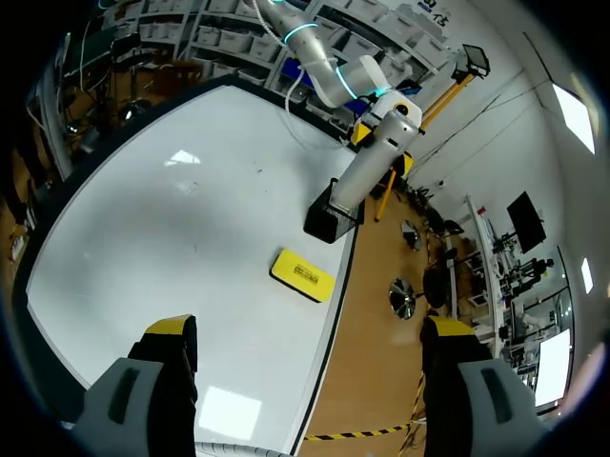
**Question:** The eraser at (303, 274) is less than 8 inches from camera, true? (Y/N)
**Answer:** N

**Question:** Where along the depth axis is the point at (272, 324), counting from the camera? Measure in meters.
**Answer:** 0.293 meters

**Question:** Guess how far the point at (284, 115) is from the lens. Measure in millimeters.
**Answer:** 575 millimeters

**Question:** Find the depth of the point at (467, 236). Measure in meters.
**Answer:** 2.931 meters

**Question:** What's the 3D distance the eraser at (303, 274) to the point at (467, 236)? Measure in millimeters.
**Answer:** 3940 millimeters

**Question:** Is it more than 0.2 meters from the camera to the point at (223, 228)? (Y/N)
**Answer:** Y

